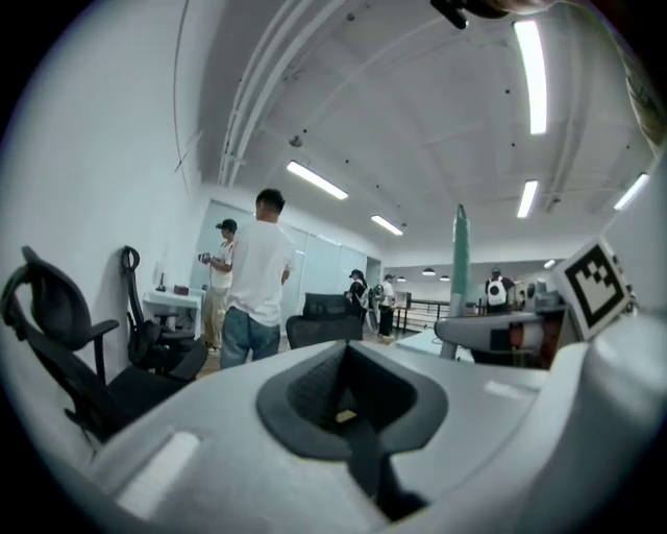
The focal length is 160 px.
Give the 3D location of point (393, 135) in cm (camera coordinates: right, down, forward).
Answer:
(95.9, -236.0, 230.2)

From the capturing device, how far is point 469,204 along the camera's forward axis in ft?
12.16

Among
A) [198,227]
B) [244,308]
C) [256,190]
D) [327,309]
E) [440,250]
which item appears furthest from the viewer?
[440,250]

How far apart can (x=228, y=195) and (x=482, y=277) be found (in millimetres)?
7745

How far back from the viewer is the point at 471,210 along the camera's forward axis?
12.568ft

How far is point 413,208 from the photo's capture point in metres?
4.59

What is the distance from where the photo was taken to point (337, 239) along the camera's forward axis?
4.58m

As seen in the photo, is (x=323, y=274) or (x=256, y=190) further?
(x=323, y=274)

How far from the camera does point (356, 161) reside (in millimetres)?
3104

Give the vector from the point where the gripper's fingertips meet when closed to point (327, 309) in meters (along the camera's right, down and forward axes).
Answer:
(-0.090, 0.235, 0.894)

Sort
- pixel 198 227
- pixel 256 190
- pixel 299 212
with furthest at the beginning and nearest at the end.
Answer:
pixel 299 212, pixel 256 190, pixel 198 227

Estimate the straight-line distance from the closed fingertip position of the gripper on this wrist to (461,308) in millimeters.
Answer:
137

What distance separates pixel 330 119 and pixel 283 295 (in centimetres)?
359.2

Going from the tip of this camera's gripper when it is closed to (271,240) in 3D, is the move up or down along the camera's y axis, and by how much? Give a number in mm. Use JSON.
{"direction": "up", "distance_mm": 206}

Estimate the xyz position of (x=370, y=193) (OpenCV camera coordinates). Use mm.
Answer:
(803, -1917, 3965)

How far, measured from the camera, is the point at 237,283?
2.774 ft

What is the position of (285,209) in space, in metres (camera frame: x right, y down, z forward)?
(-1.296, -1.312, 3.465)

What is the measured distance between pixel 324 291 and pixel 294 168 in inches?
117.31

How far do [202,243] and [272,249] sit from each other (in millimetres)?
2522

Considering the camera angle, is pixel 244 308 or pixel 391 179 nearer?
pixel 244 308

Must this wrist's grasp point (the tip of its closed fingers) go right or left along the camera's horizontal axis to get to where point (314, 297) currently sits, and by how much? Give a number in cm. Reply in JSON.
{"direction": "left", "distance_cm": 17.4}

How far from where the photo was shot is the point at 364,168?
329.8cm

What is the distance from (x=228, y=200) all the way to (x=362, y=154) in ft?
9.40

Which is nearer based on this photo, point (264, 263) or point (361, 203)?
point (264, 263)

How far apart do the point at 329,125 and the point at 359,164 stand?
1123mm

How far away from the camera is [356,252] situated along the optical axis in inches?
202.49

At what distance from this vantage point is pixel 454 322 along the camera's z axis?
13.8 centimetres
